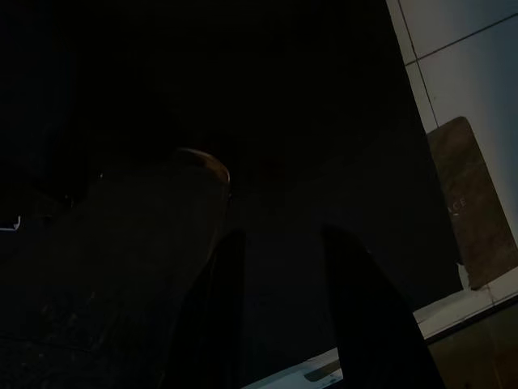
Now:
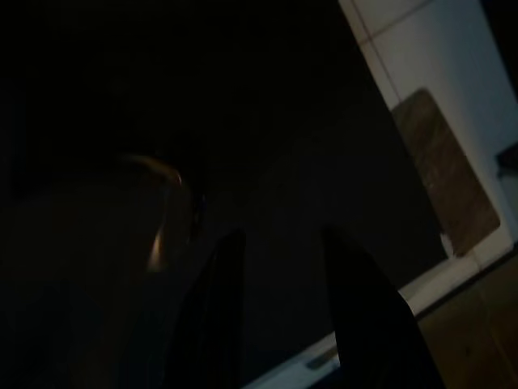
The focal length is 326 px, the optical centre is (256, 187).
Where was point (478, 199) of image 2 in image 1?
[501, 235]
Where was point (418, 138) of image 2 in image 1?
[449, 166]
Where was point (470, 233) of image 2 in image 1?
[488, 268]
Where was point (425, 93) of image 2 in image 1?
[463, 122]
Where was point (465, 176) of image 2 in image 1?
[492, 209]
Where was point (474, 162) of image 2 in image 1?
[503, 197]
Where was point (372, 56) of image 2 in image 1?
[416, 78]
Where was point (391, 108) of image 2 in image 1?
[427, 131]
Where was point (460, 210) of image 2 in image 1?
[481, 243]
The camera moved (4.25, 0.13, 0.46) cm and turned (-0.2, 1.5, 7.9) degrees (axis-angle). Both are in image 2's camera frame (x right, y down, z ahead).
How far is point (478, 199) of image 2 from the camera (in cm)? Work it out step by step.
Match in image 1: (501, 235)
Lens distortion: too large to triangulate
Depth by eye ≈ 84.9 cm
